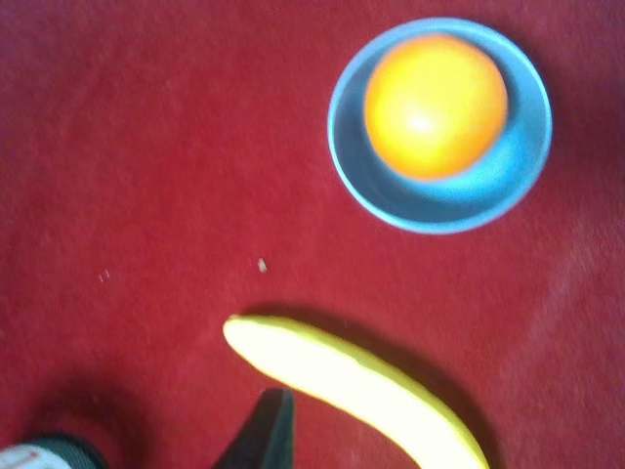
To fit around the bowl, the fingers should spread 12.6cm.
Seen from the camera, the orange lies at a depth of 32.6cm.
